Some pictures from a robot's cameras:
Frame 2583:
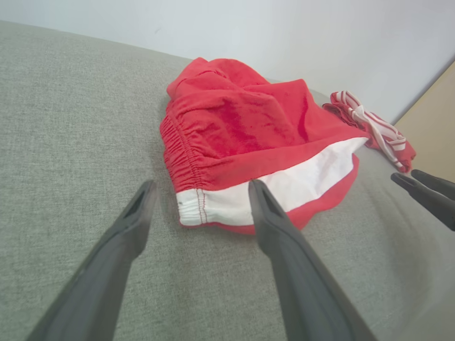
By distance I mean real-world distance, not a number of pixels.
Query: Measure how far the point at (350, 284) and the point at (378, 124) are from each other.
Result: 34.5 centimetres
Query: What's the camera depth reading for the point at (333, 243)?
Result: 22.3 centimetres
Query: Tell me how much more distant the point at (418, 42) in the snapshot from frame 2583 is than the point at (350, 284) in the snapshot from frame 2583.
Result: 72.8 centimetres
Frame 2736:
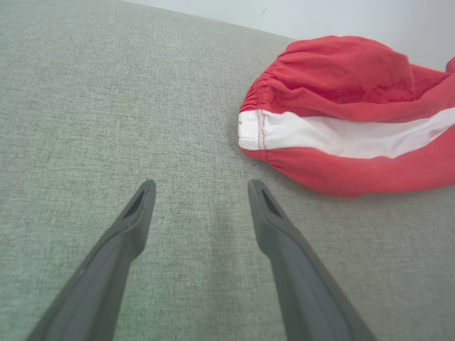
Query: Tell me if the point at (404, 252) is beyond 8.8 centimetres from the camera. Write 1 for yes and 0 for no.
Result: 1
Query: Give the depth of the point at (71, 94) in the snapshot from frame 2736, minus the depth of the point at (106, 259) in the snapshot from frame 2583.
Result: 7.9 centimetres
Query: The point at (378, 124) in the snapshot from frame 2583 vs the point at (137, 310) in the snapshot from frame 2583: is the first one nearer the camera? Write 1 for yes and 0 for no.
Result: 0
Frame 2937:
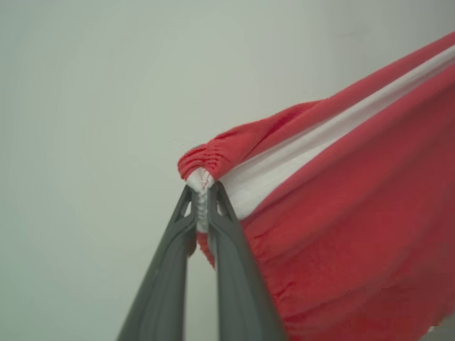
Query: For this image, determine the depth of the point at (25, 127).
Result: 31.9 centimetres
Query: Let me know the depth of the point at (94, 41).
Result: 36.1 centimetres
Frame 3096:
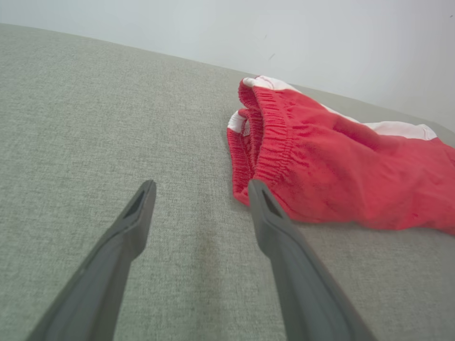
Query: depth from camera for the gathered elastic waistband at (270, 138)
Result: 15.3 centimetres
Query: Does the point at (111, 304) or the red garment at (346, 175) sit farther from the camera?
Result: The red garment at (346, 175)
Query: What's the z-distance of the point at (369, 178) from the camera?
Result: 18.7 centimetres
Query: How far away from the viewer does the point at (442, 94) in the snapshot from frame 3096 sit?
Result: 71.5 centimetres
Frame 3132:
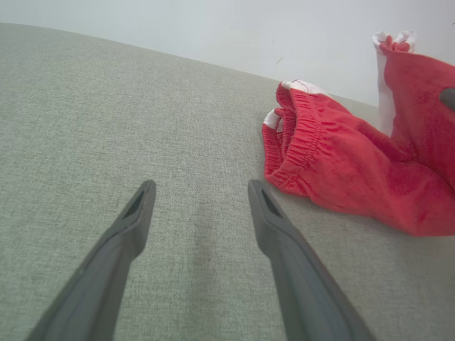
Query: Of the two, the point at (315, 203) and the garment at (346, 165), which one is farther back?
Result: The point at (315, 203)
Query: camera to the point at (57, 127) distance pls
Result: 16.8 centimetres
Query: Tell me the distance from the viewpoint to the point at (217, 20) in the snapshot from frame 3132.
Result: 52.6 centimetres
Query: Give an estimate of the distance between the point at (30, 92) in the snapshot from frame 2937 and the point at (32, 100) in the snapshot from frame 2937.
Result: 1.3 centimetres
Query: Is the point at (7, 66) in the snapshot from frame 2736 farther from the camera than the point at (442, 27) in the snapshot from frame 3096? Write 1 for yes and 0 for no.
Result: 0
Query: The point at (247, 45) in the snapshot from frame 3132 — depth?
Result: 57.0 centimetres
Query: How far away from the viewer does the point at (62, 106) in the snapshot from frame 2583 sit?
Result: 17.7 centimetres
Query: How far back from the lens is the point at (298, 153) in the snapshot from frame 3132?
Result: 17.4 centimetres
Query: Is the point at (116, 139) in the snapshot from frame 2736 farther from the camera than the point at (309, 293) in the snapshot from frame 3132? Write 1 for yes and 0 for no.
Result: 1
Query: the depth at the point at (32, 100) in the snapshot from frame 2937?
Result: 32.3 centimetres
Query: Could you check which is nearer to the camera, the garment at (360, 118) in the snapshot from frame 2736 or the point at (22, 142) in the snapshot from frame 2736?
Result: The point at (22, 142) in the snapshot from frame 2736
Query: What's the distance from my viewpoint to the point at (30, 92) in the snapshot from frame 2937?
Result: 32.3 centimetres
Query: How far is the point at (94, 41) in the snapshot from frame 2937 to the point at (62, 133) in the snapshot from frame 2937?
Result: 16.5 centimetres
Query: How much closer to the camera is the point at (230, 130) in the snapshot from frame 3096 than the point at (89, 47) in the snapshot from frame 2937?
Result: 14.4 centimetres
